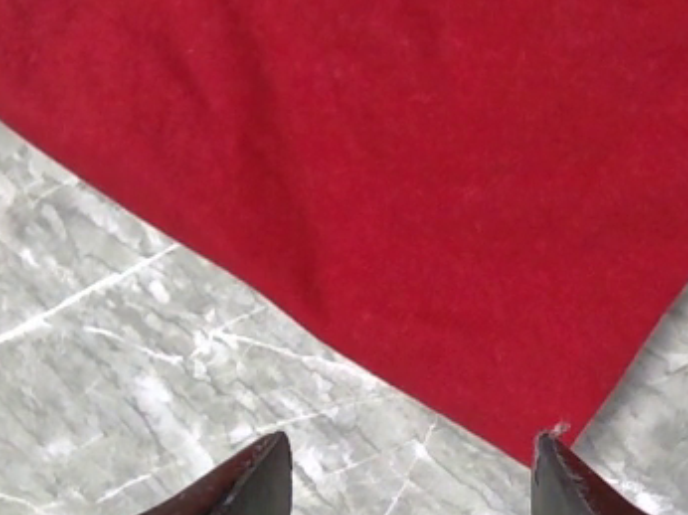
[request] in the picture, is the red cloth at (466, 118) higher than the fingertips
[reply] Yes.
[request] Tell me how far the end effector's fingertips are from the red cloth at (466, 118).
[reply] 5.0 in away.
